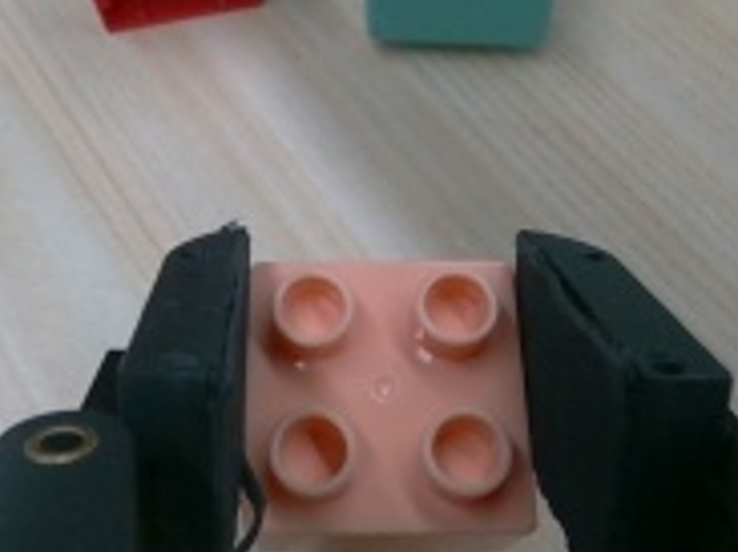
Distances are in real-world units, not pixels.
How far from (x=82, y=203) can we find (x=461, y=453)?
8.9 cm

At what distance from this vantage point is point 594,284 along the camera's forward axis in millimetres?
89

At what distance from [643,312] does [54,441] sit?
0.175ft

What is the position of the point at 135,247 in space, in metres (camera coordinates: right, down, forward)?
(-0.040, -0.005, 0.148)

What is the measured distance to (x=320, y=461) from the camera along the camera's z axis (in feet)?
0.308

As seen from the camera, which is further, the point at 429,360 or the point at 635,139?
the point at 635,139

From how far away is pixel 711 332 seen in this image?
0.455 feet

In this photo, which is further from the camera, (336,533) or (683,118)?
(683,118)

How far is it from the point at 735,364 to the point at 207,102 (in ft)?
0.325

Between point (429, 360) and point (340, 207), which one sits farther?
point (340, 207)

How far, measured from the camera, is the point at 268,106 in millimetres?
159

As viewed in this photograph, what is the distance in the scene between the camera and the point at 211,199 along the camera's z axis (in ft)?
0.496

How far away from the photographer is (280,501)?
9.1cm

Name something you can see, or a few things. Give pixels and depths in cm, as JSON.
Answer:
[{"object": "pink brick", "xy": [385, 400], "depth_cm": 9.6}]

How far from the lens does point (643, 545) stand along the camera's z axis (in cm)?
7.8

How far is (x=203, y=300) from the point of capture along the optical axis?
8.5cm

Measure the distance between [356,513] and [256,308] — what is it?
0.082ft

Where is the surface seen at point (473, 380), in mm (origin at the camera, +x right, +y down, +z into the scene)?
(11, 11, 98)
